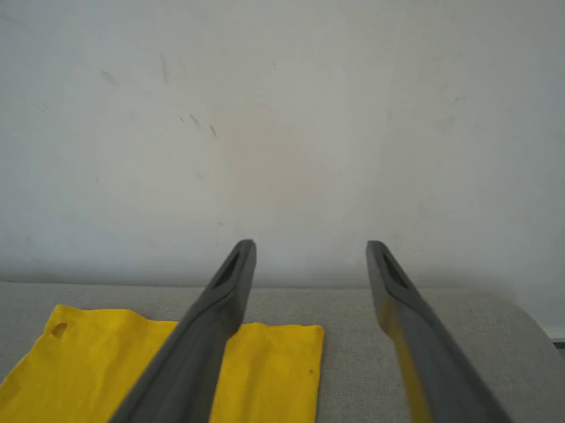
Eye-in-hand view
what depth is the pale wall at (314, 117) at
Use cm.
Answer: 31.8 centimetres
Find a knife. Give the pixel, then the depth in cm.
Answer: This photo doesn't show any knife.
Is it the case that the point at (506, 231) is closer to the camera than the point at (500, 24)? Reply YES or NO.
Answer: NO
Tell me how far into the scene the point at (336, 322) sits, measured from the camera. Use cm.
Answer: 36.2 centimetres
